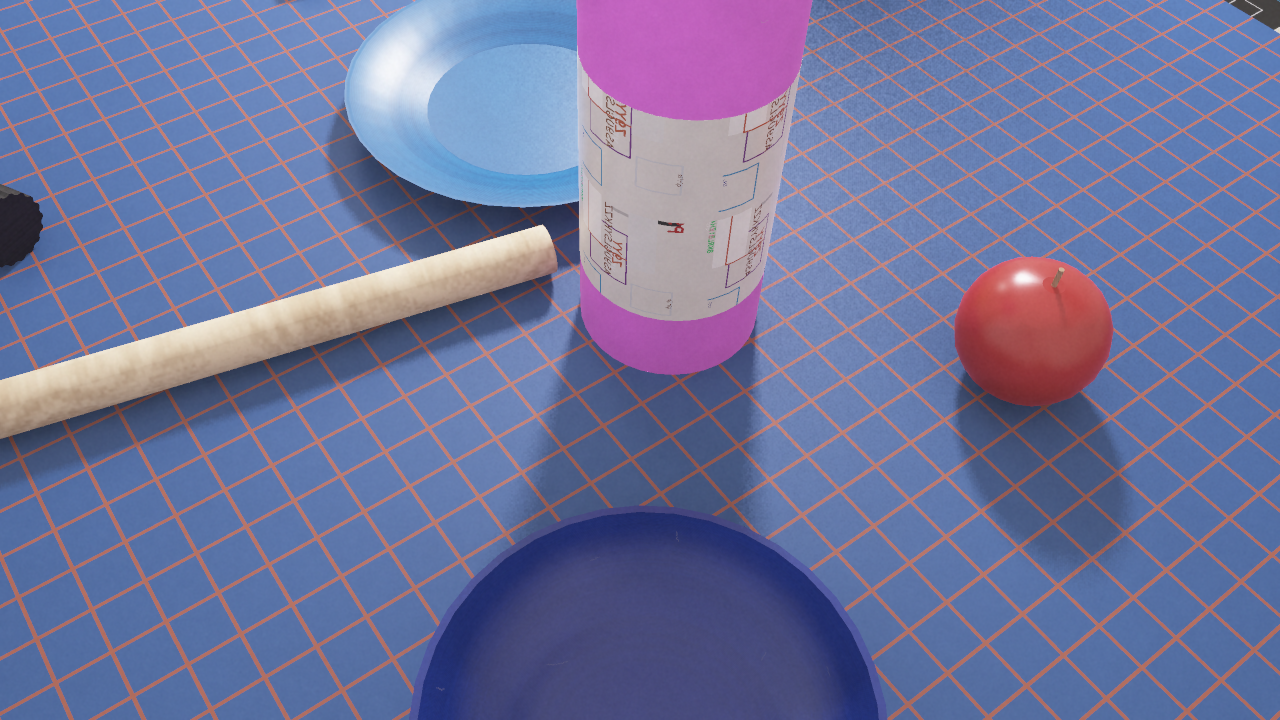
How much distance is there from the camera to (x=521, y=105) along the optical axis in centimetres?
64.9

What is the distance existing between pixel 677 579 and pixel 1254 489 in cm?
26.9

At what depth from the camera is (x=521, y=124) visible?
63.9 cm

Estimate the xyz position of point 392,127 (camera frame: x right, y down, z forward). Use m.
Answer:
(-0.135, -0.127, 0.620)

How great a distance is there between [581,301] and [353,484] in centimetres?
13.9

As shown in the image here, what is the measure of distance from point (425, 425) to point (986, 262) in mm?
299

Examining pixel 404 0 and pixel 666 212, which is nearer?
pixel 666 212

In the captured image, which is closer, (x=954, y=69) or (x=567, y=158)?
(x=567, y=158)

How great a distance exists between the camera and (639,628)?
45.3 cm

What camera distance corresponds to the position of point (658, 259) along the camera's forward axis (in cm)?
47.7

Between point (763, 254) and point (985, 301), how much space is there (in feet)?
0.33

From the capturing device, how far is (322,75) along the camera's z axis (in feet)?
2.18

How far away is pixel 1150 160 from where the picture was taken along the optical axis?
0.64 meters

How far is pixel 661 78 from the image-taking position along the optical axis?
404 millimetres

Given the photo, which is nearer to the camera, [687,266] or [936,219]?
[687,266]

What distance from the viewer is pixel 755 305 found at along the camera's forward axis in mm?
538

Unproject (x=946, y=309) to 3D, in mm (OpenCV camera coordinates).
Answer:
(154, -25, 570)
